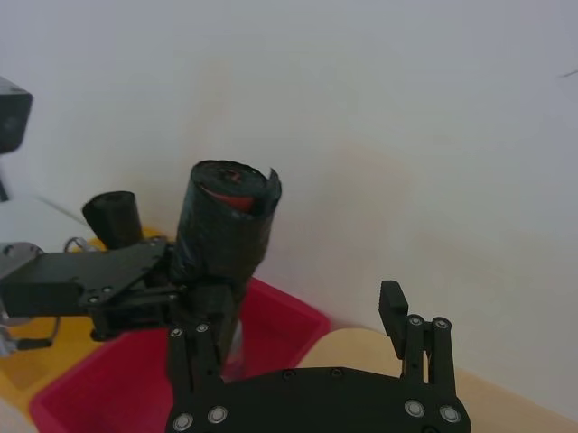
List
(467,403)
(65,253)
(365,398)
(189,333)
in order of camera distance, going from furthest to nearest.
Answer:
(467,403), (65,253), (189,333), (365,398)

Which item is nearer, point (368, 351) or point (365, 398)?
point (365, 398)

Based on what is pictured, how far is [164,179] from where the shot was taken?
0.49m

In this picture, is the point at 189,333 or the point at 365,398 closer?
the point at 365,398

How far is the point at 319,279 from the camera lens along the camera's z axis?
1.262 feet

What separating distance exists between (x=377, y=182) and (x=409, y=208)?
0.03 m

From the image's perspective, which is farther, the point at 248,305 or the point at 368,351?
the point at 248,305

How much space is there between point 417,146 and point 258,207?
0.16 m

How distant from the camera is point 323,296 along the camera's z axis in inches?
15.40

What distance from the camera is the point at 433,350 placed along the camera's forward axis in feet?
0.44

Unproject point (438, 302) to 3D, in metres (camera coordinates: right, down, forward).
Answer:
(0.131, 0.076, 0.312)

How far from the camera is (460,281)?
29.2cm

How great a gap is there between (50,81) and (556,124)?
25.77 inches

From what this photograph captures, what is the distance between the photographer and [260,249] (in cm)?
19.8

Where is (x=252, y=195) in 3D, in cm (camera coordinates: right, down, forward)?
(-2.0, -1.1, 18.3)

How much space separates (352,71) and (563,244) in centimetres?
20.1

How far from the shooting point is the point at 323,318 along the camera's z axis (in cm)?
39.4

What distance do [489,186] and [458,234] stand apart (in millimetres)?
44

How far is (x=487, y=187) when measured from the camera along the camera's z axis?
0.856 feet

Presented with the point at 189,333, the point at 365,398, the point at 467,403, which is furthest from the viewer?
the point at 467,403

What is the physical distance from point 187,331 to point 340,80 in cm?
23.8

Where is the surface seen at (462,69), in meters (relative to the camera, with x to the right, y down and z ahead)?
(0.119, -0.102, 0.243)

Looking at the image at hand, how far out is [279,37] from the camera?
0.31m
